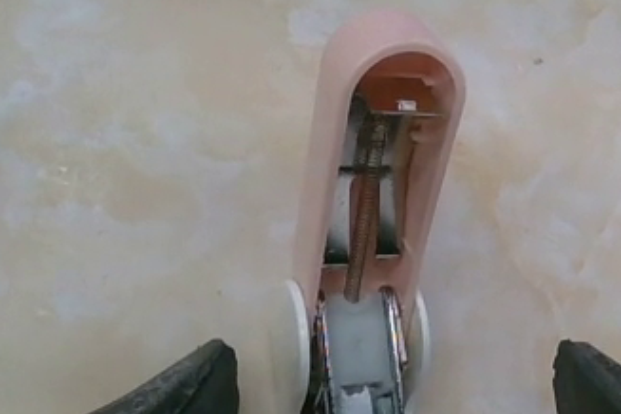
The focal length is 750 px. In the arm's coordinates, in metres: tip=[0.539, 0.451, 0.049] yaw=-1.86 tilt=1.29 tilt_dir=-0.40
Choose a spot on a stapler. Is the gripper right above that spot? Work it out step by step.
Stapler: pixel (350, 329)
Where the gripper would land: (400, 361)
Offset right in the picture ~ -0.012 m
Offset up in the picture ~ 0.004 m
Picture right, in the arm's axes = (cos(yaw), sin(yaw)) = (cos(-1.86), sin(-1.86)) = (-0.285, -0.958)
Picture up, in the arm's axes = (-sin(yaw), cos(yaw)) = (0.958, -0.285)
Move = offset right * picture right + offset up * picture up = -0.012 * (-0.285, -0.958) + 0.004 * (0.958, -0.285) = (0.007, 0.010) m
Goal = tip + move = (0.539, 0.451) + (0.007, 0.010) = (0.546, 0.461) m
Length of the move = sqrt(0.007**2 + 0.010**2) = 0.012 m
Lined up (within 0.02 m)? 0.012 < 0.02, so yes
